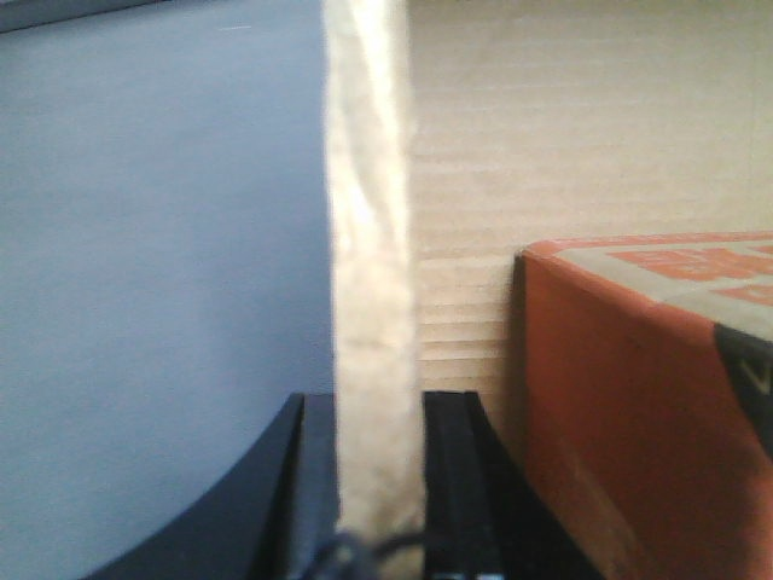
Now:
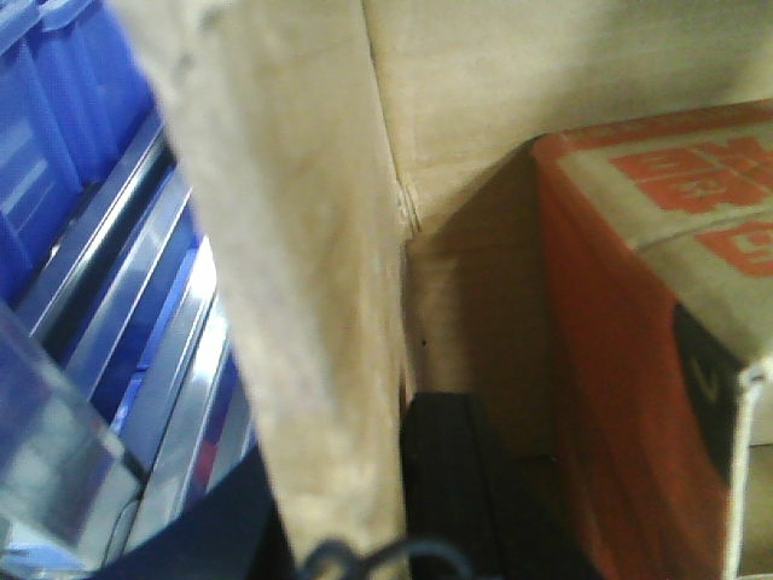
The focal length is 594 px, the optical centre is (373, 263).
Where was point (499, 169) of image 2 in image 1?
[492, 277]
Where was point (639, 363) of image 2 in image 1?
[671, 396]
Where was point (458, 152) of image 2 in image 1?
[456, 255]
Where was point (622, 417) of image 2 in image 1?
[643, 480]
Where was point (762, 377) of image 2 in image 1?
out of view
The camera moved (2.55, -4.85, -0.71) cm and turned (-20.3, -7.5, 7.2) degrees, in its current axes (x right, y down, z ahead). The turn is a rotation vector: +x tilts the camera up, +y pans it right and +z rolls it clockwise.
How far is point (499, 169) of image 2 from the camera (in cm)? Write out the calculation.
Same point in image 1: (492, 277)
Lens distortion: small
Corrected for the turn = (492, 277) rotated by (20.3, 7.5, -7.2) degrees = (573, 33)
Parallax in y = 33 - 169 = -136 px
Pixels from centre = 33 - 263 = -230 px
Depth = (focal length · move down - pixels from centre · move ahead) / parallax = (594 · (-4.85) - (-230) · (-0.71)) / (-136) = (-2880.9 - 163.3) / (-136) = -3044.2 / (-136) = 22.4 cm
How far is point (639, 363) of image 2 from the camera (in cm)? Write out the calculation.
Same point in image 1: (671, 396)
Lens distortion: small
Corrected for the turn = (671, 396) rotated by (20.3, 7.5, -7.2) degrees = (776, 139)
Parallax in y = 139 - 363 = -224 px
Pixels from centre = 139 - 263 = -124 px
Depth = (focal length · move down - pixels from centre · move ahead) / parallax = (594 · (-4.85) - (-124) · (-0.71)) / (-224) = (-2880.9 - 88.04) / (-224) = -2968.94 / (-224) = 13.3 cm
